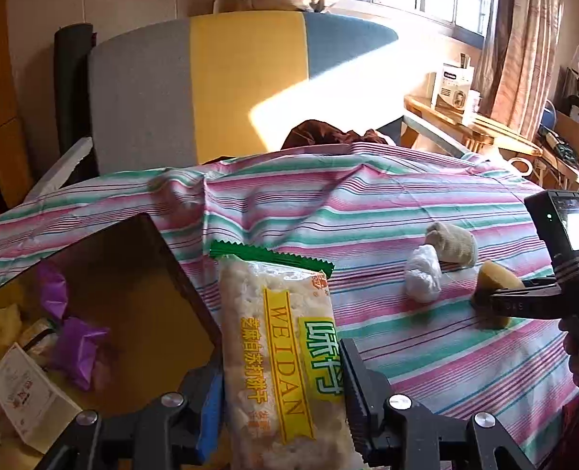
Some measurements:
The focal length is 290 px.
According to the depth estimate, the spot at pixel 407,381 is 8.3 inches from the camera.
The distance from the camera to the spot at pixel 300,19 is 31.6 inches.
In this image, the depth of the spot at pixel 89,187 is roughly 17.0 inches.
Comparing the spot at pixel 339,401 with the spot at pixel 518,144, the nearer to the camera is the spot at pixel 339,401.
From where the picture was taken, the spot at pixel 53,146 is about 38.3 inches away.
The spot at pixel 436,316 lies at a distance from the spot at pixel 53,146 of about 58.7 inches.
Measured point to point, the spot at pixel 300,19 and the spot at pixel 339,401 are 42.0 inches apart.
